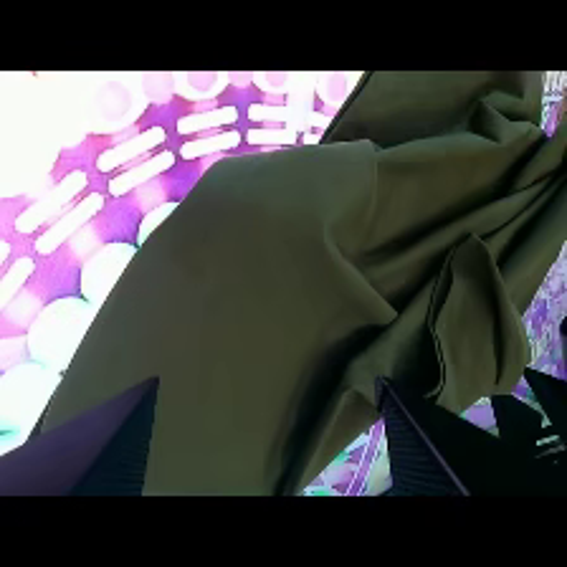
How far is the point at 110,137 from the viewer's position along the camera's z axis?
29.2 cm

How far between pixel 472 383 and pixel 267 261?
8.13 inches

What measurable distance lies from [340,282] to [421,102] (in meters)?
0.123

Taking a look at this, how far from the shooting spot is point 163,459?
0.348 meters

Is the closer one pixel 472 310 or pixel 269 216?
pixel 269 216

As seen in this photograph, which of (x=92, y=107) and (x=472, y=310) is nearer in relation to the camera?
(x=92, y=107)

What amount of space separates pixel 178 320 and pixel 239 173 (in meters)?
0.083

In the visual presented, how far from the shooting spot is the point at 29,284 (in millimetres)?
287

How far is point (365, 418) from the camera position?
1.406ft

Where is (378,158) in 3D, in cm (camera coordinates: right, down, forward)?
(6.5, -7.8, 34.9)

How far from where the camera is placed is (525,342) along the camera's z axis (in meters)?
0.446

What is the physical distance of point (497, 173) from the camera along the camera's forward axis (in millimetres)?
448

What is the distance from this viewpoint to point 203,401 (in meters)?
0.354

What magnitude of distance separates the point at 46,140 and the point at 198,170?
0.084 metres

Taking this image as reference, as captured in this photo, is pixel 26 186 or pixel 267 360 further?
pixel 267 360

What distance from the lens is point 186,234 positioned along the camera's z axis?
30.4 centimetres

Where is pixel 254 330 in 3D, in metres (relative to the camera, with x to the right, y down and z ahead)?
(-0.006, 0.021, 0.357)

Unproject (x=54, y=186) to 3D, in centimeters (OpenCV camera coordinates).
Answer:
(-9.7, -5.0, 28.1)

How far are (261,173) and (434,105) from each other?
0.472ft

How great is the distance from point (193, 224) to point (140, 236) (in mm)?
33

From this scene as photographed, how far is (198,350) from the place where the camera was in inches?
13.30
